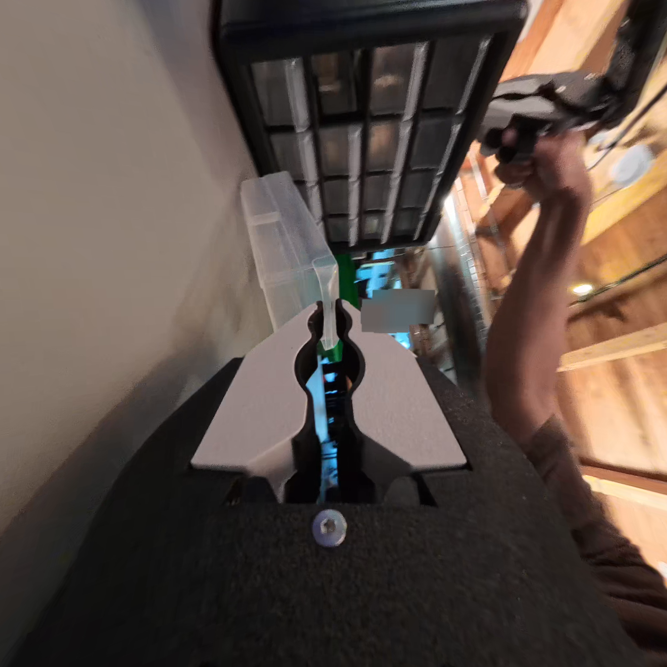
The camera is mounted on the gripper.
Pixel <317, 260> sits 143 mm from the camera.
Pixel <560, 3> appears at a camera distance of 3081 mm.
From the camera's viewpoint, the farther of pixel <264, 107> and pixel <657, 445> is pixel <657, 445>.
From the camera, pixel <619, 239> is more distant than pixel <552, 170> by 2363 mm.
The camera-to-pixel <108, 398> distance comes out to 80 mm.
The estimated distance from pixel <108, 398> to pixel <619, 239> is 3956 mm.
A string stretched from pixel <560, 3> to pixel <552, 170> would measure 4935 mm.
